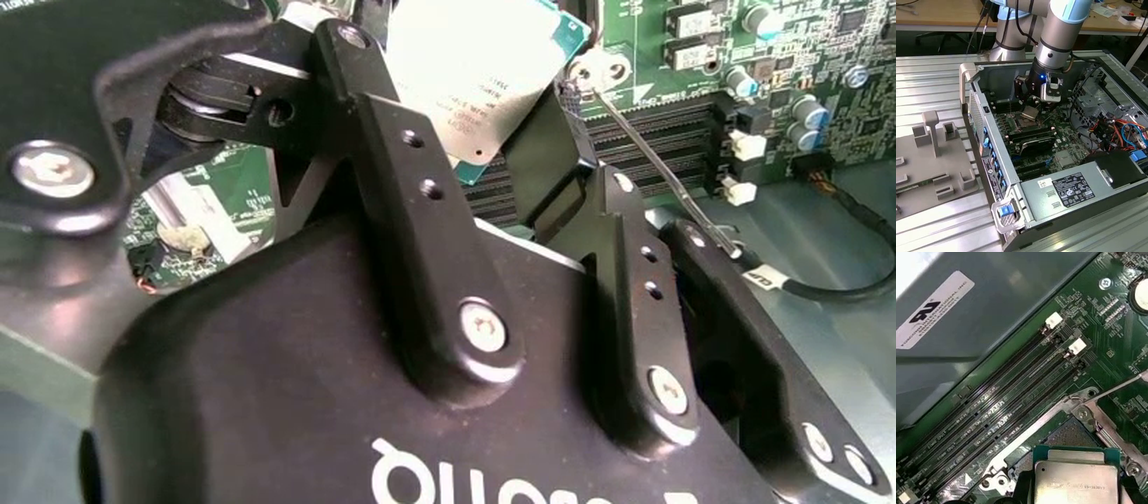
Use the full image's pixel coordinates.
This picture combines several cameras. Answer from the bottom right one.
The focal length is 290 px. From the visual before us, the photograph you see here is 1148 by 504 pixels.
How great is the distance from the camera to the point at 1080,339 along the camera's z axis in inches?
6.56

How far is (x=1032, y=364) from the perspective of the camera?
0.614 feet

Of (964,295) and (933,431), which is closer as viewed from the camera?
(964,295)

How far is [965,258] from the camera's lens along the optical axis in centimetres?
6.9

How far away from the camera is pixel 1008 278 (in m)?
0.10

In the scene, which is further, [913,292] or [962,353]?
[962,353]

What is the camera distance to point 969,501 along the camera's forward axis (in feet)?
0.66

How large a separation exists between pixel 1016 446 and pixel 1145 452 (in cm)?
8.2

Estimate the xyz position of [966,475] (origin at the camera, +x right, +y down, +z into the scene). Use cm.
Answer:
(-3.9, 6.8, 20.0)

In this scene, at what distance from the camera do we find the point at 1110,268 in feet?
0.58

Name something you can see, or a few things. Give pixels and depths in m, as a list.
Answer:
- white printed label (928,309): 0.077 m

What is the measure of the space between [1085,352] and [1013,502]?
9.2 centimetres

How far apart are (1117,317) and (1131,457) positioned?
8.6 cm

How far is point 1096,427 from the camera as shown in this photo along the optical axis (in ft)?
0.60

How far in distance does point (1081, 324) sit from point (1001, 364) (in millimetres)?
58

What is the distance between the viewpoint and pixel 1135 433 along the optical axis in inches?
7.24

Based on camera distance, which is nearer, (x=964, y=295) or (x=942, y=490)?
(x=964, y=295)

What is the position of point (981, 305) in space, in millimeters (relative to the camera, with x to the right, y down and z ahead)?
(-15, -27, 106)
